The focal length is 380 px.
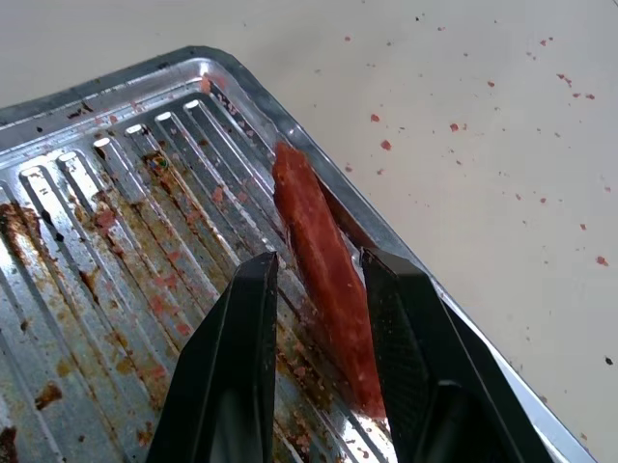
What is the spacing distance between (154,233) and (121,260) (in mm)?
14

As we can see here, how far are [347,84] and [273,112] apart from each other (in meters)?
0.044

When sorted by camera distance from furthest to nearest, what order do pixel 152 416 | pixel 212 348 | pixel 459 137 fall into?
pixel 459 137 > pixel 152 416 > pixel 212 348

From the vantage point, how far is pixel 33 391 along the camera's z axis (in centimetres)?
10.5

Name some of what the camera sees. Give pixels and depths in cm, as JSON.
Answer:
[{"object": "tray", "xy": [117, 241], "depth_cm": 13.1}, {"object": "sausage", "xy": [324, 276], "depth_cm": 12.0}]

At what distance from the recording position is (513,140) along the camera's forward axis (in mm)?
179

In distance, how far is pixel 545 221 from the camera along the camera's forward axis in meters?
0.159

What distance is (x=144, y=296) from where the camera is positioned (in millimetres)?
124

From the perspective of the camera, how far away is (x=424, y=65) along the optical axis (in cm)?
19.4

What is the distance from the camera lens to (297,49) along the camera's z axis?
185mm

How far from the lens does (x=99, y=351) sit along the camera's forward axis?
0.373 ft

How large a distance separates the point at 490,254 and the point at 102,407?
14.2 centimetres

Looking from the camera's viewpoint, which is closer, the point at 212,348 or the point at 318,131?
the point at 212,348

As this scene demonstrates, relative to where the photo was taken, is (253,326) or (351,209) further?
(351,209)

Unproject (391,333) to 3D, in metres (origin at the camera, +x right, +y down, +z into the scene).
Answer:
(0.017, 0.020, 0.073)

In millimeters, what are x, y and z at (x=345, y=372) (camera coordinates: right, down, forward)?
(13, 44, 116)

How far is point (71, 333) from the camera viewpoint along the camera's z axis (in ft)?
0.375

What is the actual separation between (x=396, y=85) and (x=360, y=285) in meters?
0.112
